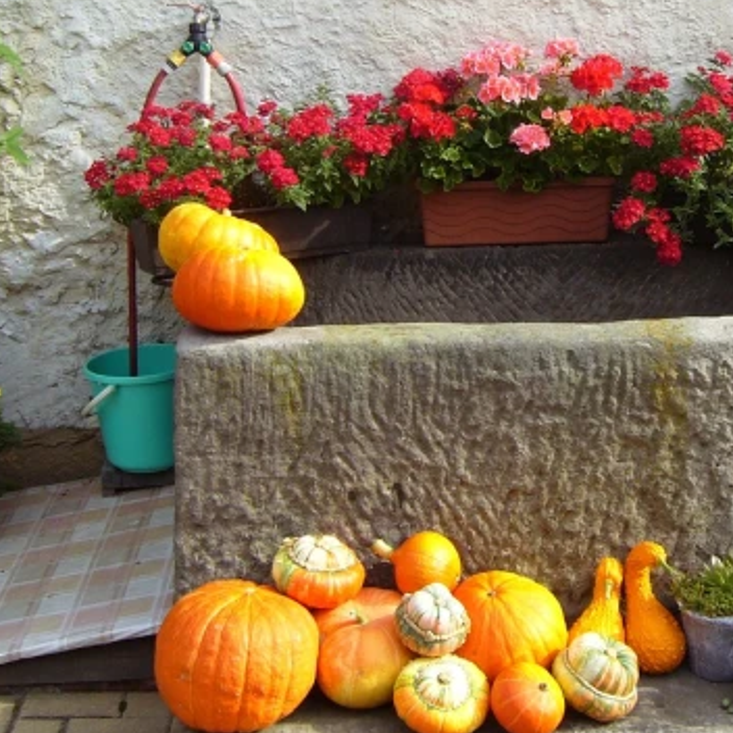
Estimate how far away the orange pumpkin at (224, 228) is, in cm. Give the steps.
Endpoints: (162, 259), (271, 235)
Physical size: about 26.4 cm
Size in the image = sqrt((271 - 162)^2 + (259 - 235)^2) = 112 px
Focal length: about 1410 px
Distance from the camera = focal length * physical size / size in the image = 1410 * 26.4 / 112 = 332.4 cm
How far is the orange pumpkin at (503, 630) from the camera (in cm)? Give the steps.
Endpoints: (467, 634), (568, 634)
Physical size: about 20.8 cm
Size in the image = 568 - 467 = 101 px
Distance from the camera = focal length * physical size / size in the image = 1410 * 20.8 / 101 = 290.4 cm
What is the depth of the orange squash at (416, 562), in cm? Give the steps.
Endpoints: (372, 553), (458, 553)
Physical size: about 18.2 cm
Size in the image = 458 - 372 = 86 px
Distance from the camera = focal length * physical size / size in the image = 1410 * 18.2 / 86 = 298.4 cm
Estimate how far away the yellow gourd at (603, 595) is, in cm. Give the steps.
Endpoints: (608, 555), (605, 637)
Physical size: about 17.3 cm
Size in the image = sqrt((608 - 605)^2 + (637 - 555)^2) = 82 px
Distance from the camera = focal length * physical size / size in the image = 1410 * 17.3 / 82 = 297.5 cm
